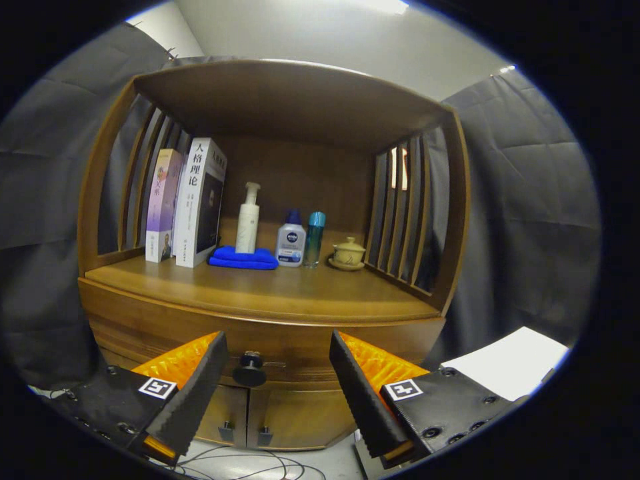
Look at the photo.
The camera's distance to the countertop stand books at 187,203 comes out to 0.318 meters.
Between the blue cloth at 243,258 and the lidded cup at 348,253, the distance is 0.238 meters.
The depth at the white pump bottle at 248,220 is 0.447 meters.
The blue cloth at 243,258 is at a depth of 0.396 meters.
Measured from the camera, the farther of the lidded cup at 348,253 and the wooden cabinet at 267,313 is the lidded cup.
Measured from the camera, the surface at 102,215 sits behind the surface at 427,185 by 0.143 meters.
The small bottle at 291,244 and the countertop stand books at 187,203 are 0.233 meters apart.
